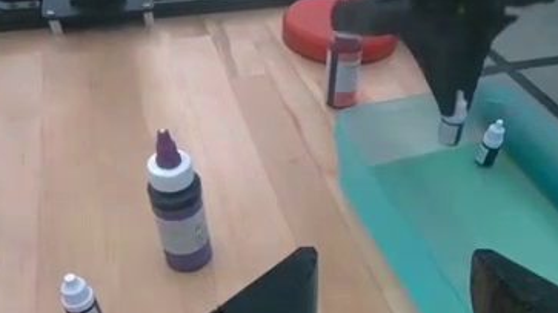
**Would the purple bottle at (174, 181) have to move rightward in the image to sit directly above or below the small whitish bottle at (82, 309)?**
no

**Which image direction, right or left, takes a centred tool away from the translucent teal tray at (546, 209)?**
left

**A point one quarter of the way from the purple bottle at (174, 181) toward the small whitish bottle at (82, 309) lies on which side of the purple bottle at (174, 181), right or left?**
left

**In a NumPy image array indexed as img[row, col] with row 0 at the top, is the row index of the purple bottle at (174, 181) smaller than that of the small whitish bottle at (82, 309)?**
yes

**Turning the image 90 degrees clockwise, in which half would the translucent teal tray at (546, 209) land, top or bottom?**
bottom

**Scrolling through this picture from its upper end, which of the small whitish bottle at (82, 309) or the purple bottle at (174, 181) do you come across first?**
the purple bottle

